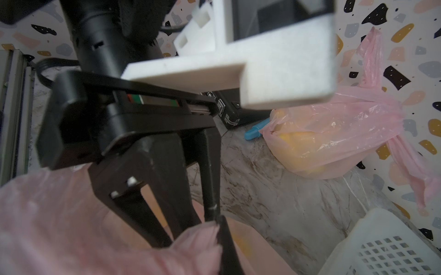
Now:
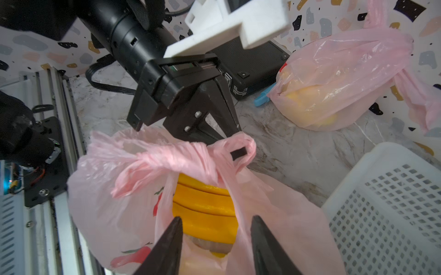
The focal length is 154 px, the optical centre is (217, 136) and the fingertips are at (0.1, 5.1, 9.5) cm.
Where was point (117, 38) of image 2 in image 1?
[82, 34]
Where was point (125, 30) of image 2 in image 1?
[95, 28]
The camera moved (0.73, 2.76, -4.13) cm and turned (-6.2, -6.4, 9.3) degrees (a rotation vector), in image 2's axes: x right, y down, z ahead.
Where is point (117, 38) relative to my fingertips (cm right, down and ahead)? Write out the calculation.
In image 1: (82, 34)
Lens distortion: small
Without the rotation = (82, 34) rotated by (6.2, 6.4, -9.3) degrees = (87, 42)
Parallax in x = 87 - 117 = -30 px
Pixels from centre = 87 - 217 = -130 px
Depth = (focal length * move right - pixels from centre * move ahead) / parallax = (154 * 0.73 - (-130) * (-4.13)) / (-30) = (112.42 - 536.9) / (-30) = -424.48 / (-30) = 14.1 cm
Right of the camera ≈ -9.1 cm
Down from the camera ≈ -8.4 cm
Offset = (right, down, depth) - fingertips = (-9.1, -8.4, 14.1) - (0.1, 5.1, 9.5) = (-9.2, -13.5, 4.6) cm
Between the fingers? no
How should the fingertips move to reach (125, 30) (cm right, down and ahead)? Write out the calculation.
In image 1: (95, 28)
Lens distortion: small
Without the rotation = (95, 28) rotated by (6.2, 6.4, -9.3) degrees = (97, 32)
Parallax in x = 97 - 125 = -28 px
Pixels from centre = 97 - 217 = -120 px
Depth = (focal length * move right - pixels from centre * move ahead) / parallax = (154 * 0.73 - (-120) * (-4.13)) / (-28) = (112.42 - 495.6) / (-28) = -383.18 / (-28) = 13.7 cm
Right of the camera ≈ -8.2 cm
Down from the camera ≈ -8.8 cm
Offset = (right, down, depth) - fingertips = (-8.2, -8.8, 13.7) - (0.1, 5.1, 9.5) = (-8.3, -13.9, 4.2) cm
Between the fingers? no
